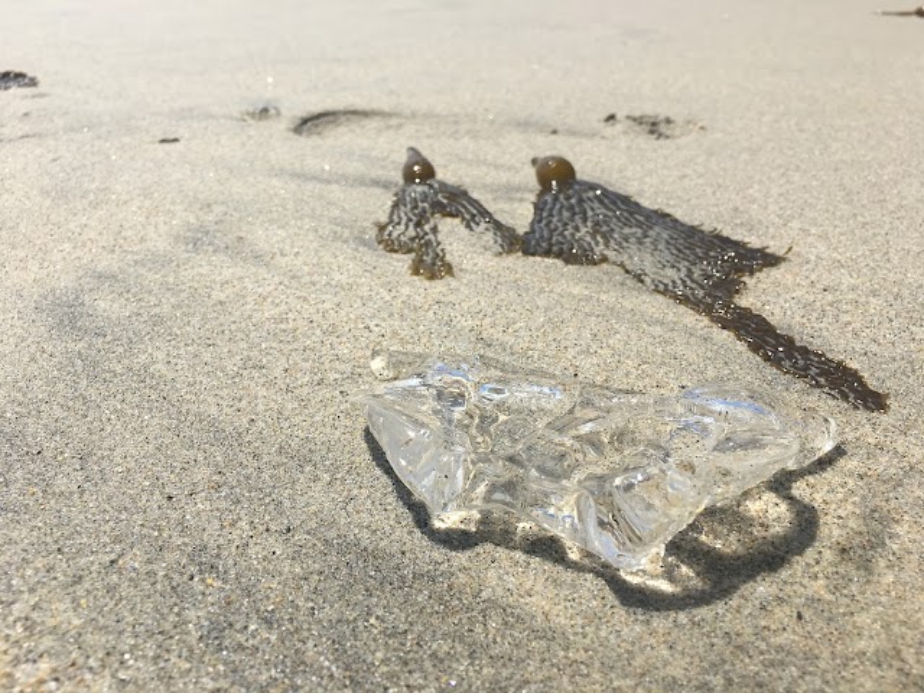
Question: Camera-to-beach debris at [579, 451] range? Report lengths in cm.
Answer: 34.6

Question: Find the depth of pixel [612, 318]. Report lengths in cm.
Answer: 42.1

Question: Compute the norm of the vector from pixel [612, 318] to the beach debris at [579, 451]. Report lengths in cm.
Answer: 8.6

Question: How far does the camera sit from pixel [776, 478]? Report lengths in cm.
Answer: 34.7

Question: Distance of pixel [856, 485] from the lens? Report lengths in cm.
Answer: 34.5

